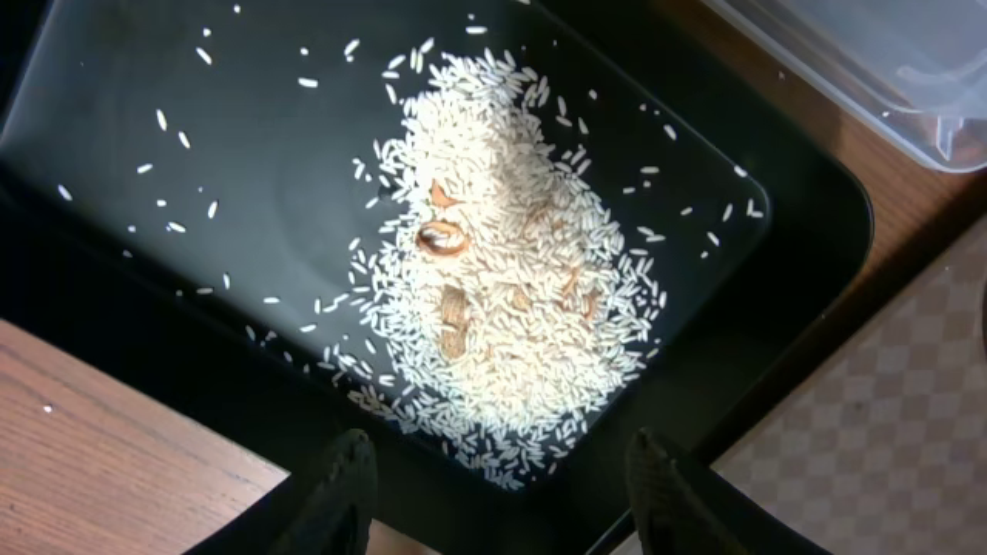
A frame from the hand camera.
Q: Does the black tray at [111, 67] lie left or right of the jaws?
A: left
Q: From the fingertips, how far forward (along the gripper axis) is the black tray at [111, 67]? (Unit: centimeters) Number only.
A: 11.3
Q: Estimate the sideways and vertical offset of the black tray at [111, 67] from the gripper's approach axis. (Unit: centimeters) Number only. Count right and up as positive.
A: (-13.1, 6.3)
